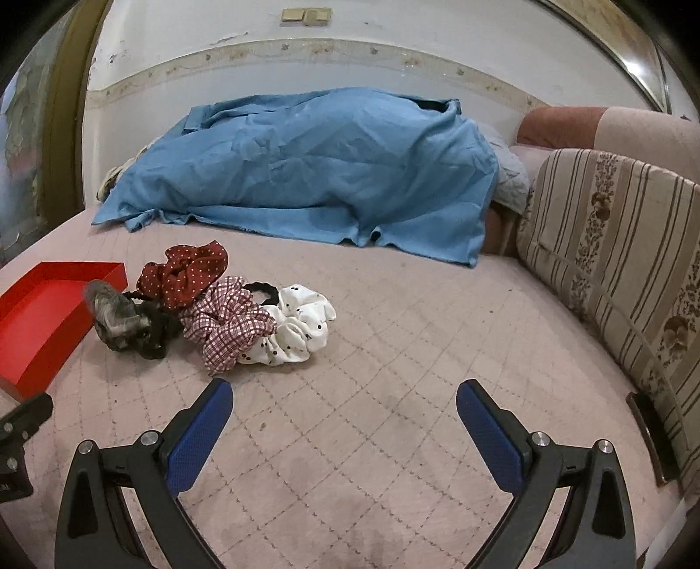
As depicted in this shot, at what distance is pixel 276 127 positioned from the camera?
488 millimetres

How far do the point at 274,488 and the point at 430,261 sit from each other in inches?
17.40

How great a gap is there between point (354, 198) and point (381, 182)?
6.5 cm

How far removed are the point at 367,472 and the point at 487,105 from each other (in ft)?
3.414

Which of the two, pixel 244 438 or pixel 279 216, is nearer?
pixel 244 438

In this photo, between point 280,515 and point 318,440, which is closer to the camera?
point 280,515

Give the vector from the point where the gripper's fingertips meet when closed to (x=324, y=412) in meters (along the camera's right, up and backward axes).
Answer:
(-0.017, -0.047, -0.061)

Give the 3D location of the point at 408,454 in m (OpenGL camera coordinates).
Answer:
(0.044, -0.108, -0.164)

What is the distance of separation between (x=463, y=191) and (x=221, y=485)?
2.050 feet

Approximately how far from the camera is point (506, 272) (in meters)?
0.502

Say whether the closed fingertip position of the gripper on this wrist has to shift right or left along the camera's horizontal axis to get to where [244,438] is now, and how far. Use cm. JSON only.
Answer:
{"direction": "left", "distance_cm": 7.1}

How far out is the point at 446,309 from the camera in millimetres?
339

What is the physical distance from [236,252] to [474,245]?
46.1 cm

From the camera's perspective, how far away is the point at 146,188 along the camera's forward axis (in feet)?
1.597

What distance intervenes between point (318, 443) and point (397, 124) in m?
0.574

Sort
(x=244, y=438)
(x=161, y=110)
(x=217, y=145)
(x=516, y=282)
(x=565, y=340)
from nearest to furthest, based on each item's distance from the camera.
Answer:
(x=244, y=438)
(x=565, y=340)
(x=516, y=282)
(x=217, y=145)
(x=161, y=110)

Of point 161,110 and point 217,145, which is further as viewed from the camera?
point 161,110

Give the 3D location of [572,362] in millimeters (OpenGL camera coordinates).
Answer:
(309, -83, -261)

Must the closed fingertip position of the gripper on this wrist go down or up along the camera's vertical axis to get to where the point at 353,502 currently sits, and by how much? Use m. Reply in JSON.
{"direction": "down", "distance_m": 0.085}

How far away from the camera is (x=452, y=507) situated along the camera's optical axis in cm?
12.5

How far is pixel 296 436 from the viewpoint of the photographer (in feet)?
0.552

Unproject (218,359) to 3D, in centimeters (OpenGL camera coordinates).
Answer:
(-9.9, -4.4, -18.8)

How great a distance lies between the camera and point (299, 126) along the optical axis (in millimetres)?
475

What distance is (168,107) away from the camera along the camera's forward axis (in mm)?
641

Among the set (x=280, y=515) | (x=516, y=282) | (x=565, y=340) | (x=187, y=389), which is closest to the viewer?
(x=280, y=515)

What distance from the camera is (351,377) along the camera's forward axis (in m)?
0.225

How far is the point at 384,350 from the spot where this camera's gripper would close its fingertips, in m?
0.136
